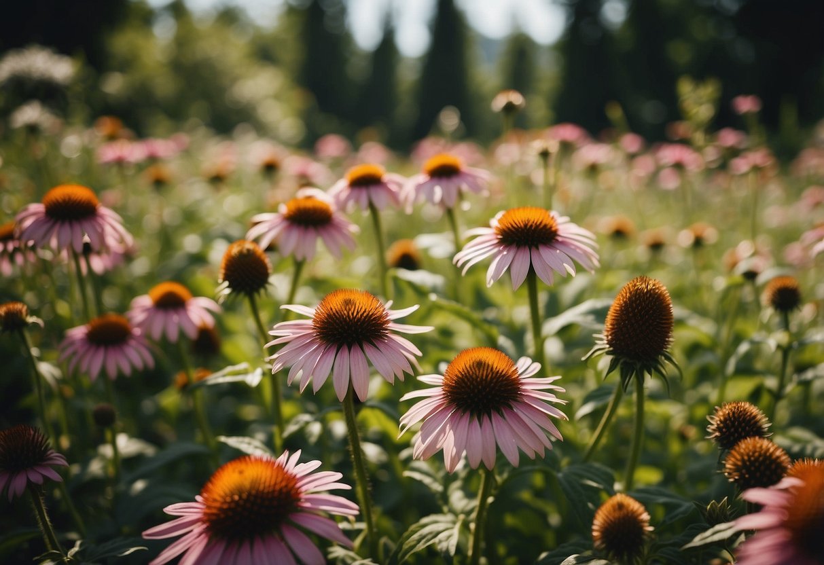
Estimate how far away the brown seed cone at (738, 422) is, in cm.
47.0
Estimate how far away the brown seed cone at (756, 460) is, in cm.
43.8
